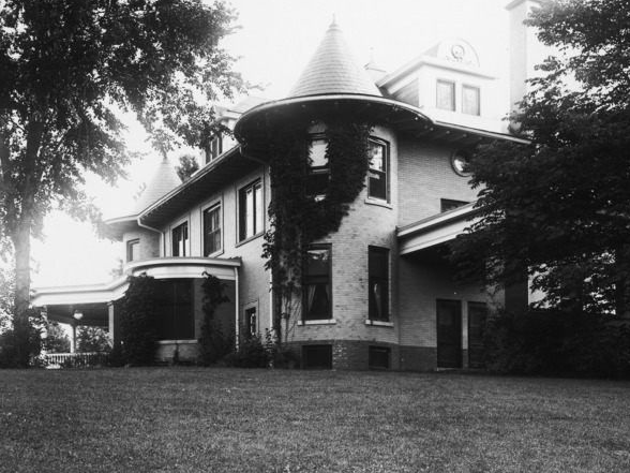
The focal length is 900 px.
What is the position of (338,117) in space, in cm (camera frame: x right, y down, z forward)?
(63, -325, 2464)

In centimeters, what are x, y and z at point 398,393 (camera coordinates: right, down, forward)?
(132, 249, 1439)

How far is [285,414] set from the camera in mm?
11762

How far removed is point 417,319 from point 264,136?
267 inches

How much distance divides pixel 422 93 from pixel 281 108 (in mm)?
5025

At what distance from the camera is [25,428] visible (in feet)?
33.0

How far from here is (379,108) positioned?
24.4m

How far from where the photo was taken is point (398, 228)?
1008 inches

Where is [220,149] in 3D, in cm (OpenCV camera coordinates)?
(-339, -311, 3238)

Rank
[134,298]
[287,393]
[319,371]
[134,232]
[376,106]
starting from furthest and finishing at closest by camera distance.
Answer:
[134,232], [134,298], [376,106], [319,371], [287,393]

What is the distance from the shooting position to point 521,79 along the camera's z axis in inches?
1130

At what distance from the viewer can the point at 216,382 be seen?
52.4 feet

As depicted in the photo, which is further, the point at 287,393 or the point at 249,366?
the point at 249,366

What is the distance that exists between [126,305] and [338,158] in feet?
29.3

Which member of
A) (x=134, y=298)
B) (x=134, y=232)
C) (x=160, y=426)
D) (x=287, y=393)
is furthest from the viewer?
(x=134, y=232)

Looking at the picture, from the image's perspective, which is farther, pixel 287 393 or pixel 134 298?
pixel 134 298

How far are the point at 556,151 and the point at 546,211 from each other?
4.45 feet

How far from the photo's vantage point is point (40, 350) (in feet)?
79.3

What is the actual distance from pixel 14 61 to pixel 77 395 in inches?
535

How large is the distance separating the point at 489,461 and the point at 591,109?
1328 cm

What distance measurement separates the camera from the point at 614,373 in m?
21.8

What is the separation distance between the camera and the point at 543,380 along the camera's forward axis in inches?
743

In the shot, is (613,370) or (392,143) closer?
(613,370)
